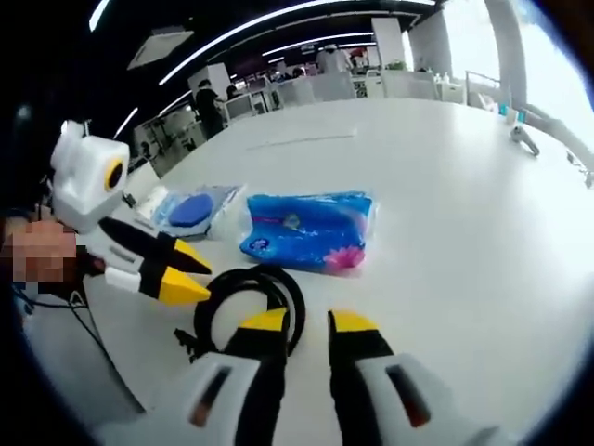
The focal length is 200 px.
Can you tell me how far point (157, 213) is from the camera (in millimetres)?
320

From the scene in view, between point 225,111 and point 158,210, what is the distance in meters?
2.683

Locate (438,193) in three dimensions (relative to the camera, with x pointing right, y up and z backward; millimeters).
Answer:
(175, 42, -210)

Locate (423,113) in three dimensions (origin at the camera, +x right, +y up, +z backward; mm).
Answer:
(391, 369, -475)

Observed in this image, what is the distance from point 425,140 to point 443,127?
14.8 centimetres

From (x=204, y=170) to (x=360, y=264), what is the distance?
19.55 inches

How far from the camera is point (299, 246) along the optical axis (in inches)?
7.48

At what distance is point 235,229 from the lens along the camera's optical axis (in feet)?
0.819

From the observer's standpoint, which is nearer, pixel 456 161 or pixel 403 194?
pixel 403 194

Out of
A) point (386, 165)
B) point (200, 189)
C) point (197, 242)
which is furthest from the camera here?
point (200, 189)

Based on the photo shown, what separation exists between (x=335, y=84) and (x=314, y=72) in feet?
6.151

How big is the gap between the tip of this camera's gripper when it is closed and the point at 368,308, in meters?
0.042

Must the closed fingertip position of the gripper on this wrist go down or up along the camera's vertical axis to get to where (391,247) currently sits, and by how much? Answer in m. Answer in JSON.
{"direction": "up", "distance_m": 0.034}

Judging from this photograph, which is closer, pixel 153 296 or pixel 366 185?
pixel 153 296

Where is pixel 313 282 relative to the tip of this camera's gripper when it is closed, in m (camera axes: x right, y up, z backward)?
(-0.004, 0.004, -0.042)

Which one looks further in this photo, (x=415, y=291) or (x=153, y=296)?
(x=415, y=291)

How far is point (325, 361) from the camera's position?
116 millimetres

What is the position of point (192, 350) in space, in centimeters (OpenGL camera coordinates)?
(-9.7, -10.8, -12.2)

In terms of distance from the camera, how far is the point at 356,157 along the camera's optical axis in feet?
1.046

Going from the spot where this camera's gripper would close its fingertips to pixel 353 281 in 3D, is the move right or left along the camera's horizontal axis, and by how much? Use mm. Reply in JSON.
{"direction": "right", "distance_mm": 31}

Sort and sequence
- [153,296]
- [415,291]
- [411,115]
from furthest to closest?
1. [411,115]
2. [415,291]
3. [153,296]

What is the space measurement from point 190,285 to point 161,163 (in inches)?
214.82

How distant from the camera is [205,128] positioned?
2995mm

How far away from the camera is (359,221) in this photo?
0.179 m

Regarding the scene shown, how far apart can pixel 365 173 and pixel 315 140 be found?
200 mm

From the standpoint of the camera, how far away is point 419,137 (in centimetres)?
34.4

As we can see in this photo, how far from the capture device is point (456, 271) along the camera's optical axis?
13.5cm
